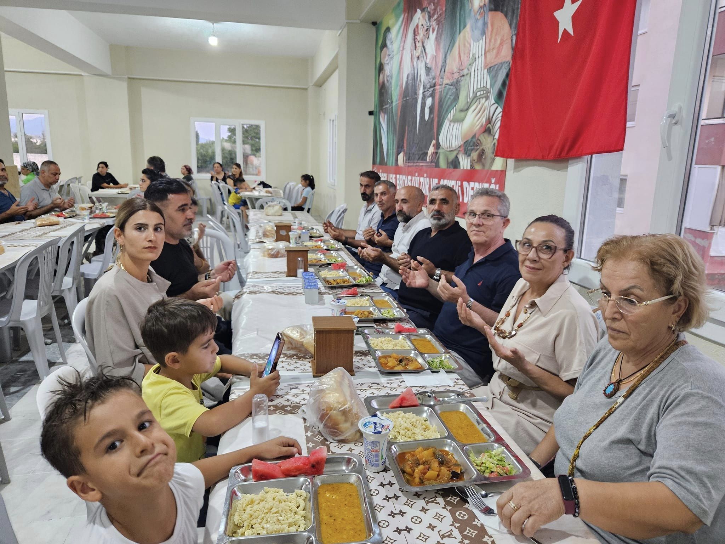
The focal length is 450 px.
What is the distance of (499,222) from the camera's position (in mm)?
2363

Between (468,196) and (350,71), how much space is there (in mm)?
4021

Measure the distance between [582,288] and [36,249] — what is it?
3361 millimetres

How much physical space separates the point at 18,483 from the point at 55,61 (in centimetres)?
1188

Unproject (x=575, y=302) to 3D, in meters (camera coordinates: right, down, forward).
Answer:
(0.76, 0.11, 1.61)

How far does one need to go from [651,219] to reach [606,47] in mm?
814

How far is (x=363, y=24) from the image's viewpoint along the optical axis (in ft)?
22.0

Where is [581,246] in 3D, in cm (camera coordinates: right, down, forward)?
(129, -15, 265)

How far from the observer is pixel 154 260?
86.0 inches

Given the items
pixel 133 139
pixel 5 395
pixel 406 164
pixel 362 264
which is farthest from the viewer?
pixel 133 139

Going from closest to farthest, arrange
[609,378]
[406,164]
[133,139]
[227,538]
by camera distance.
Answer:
[227,538] → [609,378] → [406,164] → [133,139]

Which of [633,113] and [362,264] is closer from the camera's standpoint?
[633,113]

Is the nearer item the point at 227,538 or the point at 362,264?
the point at 227,538

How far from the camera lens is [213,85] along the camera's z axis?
11.6 metres

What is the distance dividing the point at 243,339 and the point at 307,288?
1.87 ft

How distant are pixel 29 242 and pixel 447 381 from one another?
3902 millimetres

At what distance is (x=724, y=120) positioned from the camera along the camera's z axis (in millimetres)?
1741

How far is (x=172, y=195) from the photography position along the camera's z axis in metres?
2.48

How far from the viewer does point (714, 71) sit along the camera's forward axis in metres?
1.80

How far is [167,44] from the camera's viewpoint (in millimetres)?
10438

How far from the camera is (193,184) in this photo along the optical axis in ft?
33.1

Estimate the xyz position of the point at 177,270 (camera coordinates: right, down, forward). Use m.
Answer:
(-1.04, -0.01, 2.54)
